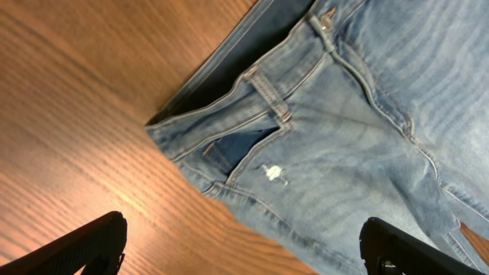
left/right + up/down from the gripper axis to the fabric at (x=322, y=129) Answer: right 87 millimeters / down 42 millimeters
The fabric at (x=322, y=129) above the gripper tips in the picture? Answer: yes
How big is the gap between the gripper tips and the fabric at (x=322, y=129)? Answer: 209 millimeters
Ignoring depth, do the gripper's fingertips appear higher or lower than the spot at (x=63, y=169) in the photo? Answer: lower
